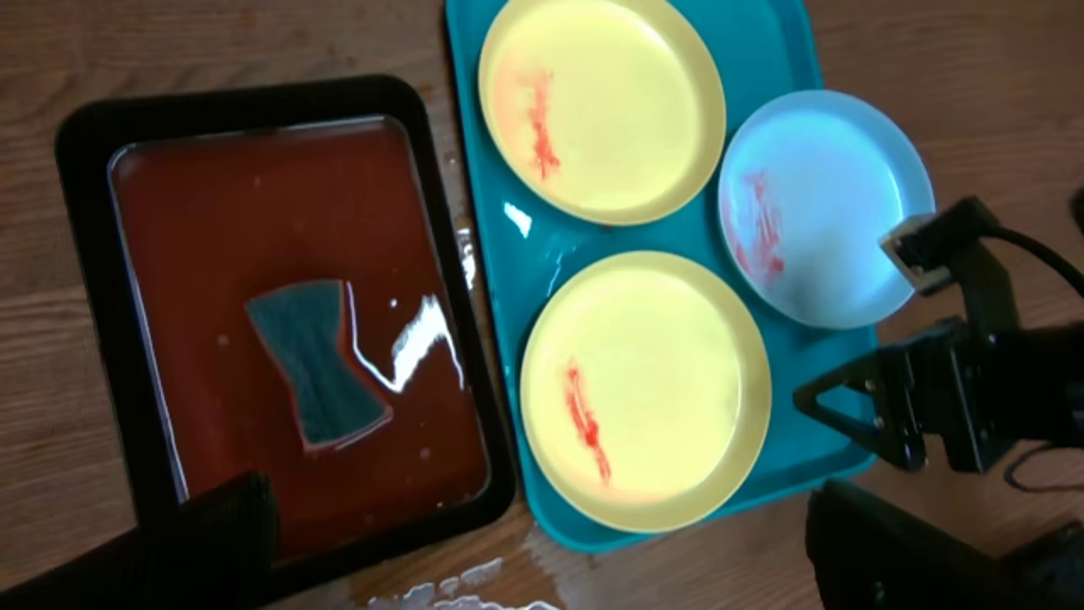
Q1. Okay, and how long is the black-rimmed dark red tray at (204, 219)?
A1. 28.9 centimetres

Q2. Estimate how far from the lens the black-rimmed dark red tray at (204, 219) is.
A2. 31.8 centimetres

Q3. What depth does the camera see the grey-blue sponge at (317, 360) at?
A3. 31.2 centimetres

